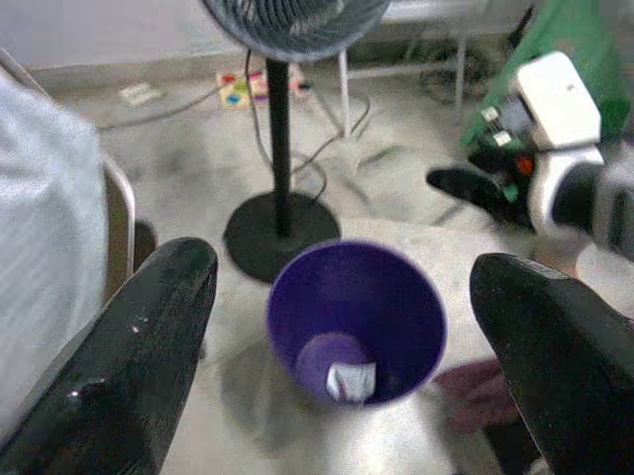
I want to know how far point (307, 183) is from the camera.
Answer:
1.116 m.
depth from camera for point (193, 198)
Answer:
1.056 m.
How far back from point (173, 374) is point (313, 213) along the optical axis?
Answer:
0.957 m.
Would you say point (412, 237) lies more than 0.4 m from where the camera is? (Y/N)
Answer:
Y.
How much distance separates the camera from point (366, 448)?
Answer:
0.767 m.
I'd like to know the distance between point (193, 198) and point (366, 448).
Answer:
0.715 m.
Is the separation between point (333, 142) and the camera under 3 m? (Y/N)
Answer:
Y.
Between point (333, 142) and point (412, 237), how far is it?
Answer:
0.390 m.
